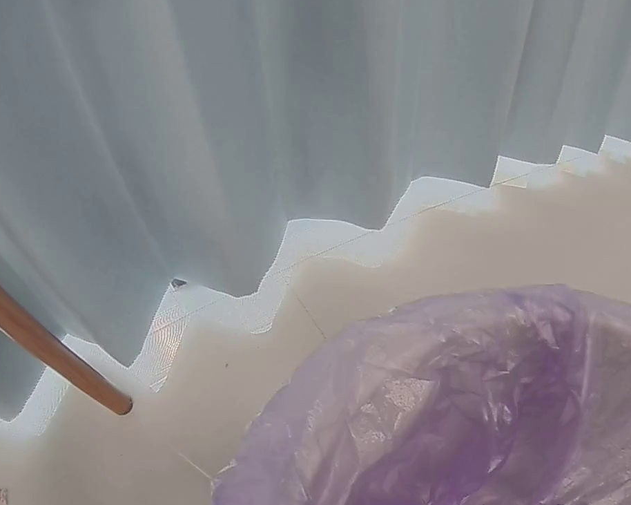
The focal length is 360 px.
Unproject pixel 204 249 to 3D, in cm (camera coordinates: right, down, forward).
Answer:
(-14.1, -0.7, 46.1)

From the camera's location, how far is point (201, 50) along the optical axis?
32.2 cm

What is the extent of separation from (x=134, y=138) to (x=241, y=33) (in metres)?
0.154

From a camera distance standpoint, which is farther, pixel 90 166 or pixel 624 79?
pixel 624 79

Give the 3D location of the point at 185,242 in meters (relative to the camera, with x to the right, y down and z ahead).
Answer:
(-0.169, -0.016, 0.466)

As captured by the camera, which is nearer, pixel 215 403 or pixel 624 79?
pixel 215 403

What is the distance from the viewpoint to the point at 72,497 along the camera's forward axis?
1.173 feet

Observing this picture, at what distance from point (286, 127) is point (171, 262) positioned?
240 millimetres

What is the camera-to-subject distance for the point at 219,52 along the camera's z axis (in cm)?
34.3

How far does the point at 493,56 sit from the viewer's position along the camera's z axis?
0.472m

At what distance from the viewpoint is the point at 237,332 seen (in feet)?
1.636

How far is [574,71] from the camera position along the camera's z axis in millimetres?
532

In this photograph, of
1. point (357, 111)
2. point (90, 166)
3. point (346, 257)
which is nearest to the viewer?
point (90, 166)

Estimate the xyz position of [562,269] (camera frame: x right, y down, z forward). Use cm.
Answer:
(38.5, 1.1, 48.4)

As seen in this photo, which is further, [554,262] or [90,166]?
[554,262]

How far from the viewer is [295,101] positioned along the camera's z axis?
0.456 metres

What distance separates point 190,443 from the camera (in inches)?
15.24

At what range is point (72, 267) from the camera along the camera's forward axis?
36.1cm

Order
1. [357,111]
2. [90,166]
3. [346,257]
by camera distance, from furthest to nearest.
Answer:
[346,257]
[357,111]
[90,166]

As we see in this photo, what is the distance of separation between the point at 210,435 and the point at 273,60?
447mm

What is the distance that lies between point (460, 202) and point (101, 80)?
57.5 centimetres

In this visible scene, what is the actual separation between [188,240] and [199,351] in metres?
0.154

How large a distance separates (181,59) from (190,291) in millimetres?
358
